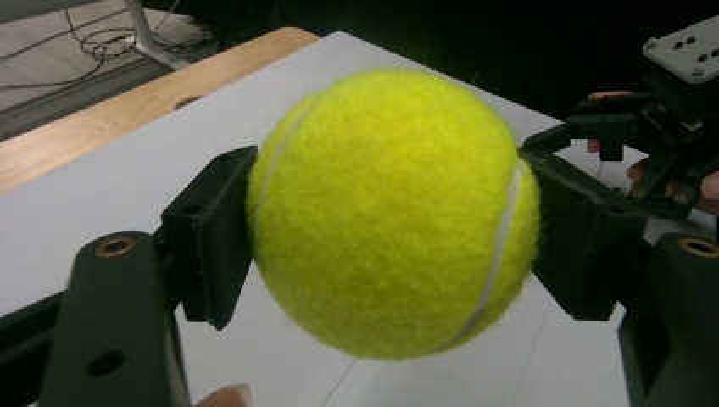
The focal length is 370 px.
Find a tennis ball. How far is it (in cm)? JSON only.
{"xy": [392, 199], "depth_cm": 7.4}
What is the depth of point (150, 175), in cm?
32.0
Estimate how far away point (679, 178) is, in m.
0.257
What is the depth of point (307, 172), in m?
0.079
